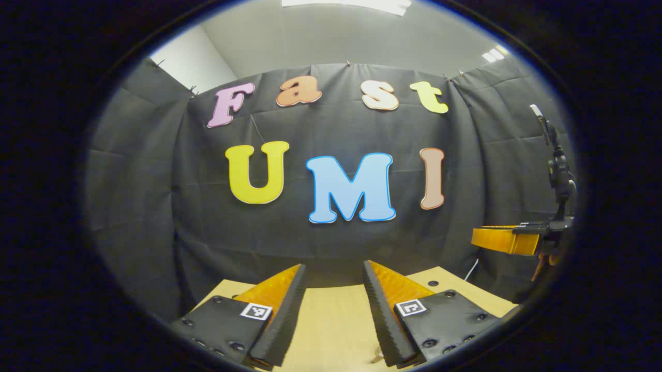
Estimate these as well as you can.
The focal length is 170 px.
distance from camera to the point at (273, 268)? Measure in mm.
689 millimeters
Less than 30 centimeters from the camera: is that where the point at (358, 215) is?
no
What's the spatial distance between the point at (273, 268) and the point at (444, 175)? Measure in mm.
1043 millimeters
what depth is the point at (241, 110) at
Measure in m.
0.718 meters
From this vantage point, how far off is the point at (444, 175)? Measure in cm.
73.4 centimeters
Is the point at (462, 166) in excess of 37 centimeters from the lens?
yes
